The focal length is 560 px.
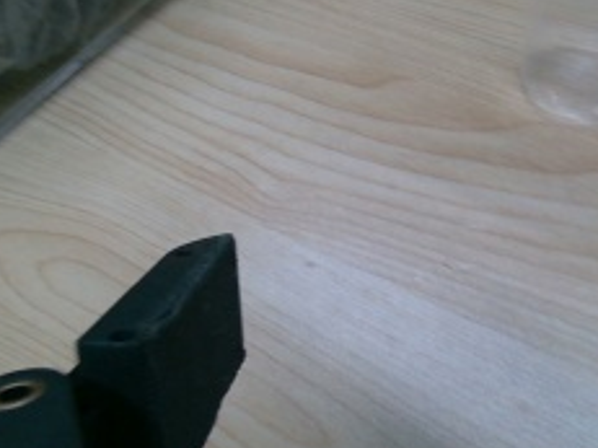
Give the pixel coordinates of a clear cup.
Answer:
(588, 78)

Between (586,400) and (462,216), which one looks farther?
(462,216)

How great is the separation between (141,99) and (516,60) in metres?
0.147

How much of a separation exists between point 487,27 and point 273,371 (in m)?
0.170

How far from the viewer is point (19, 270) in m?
0.183

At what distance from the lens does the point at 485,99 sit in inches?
8.05

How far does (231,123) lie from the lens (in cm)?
21.3

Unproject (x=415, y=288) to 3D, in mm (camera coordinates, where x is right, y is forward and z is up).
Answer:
(34, 160, -19)

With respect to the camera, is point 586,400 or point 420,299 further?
point 420,299

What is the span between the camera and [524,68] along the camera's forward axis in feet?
0.667

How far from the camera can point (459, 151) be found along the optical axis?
7.48 inches

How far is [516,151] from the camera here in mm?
187

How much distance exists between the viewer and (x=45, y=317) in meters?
0.171

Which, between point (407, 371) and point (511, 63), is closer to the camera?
point (407, 371)

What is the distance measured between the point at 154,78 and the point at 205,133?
1.60 inches

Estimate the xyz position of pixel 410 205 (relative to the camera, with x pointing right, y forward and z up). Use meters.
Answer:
(0.036, 0.178, 0.006)

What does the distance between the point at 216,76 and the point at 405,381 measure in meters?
0.144

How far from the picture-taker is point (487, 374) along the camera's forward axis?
0.141m
